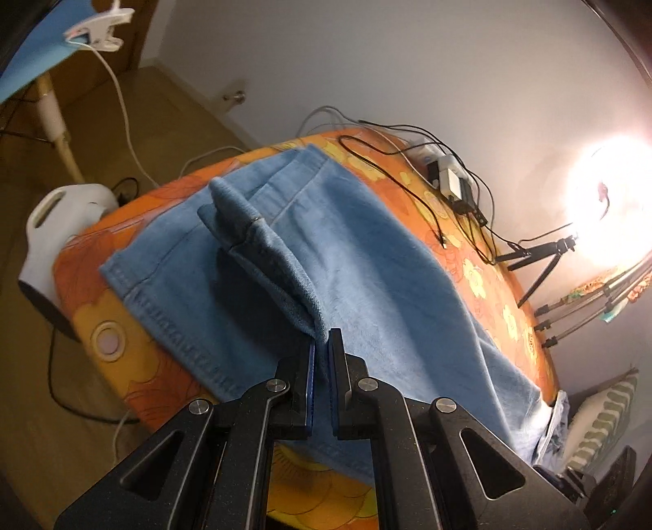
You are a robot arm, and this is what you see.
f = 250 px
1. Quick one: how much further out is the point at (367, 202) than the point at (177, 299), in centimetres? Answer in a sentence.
The point at (367, 202) sits deeper in the scene than the point at (177, 299), by 11.6 centimetres.
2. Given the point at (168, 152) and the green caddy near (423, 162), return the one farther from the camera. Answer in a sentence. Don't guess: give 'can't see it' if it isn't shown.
can't see it
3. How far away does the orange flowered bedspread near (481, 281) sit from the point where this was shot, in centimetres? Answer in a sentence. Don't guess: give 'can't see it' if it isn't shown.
From the look of it, the orange flowered bedspread near (481, 281) is 34.2 centimetres from the camera.
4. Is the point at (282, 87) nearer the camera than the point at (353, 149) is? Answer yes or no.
No.
